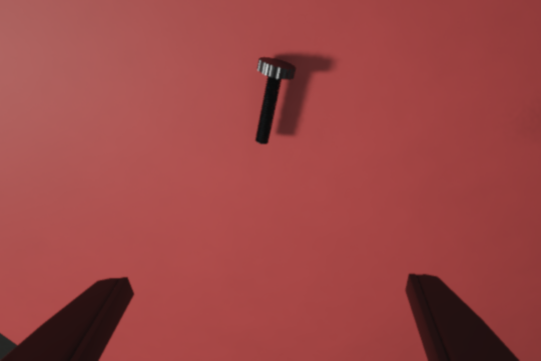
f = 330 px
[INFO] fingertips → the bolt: 111 millimeters
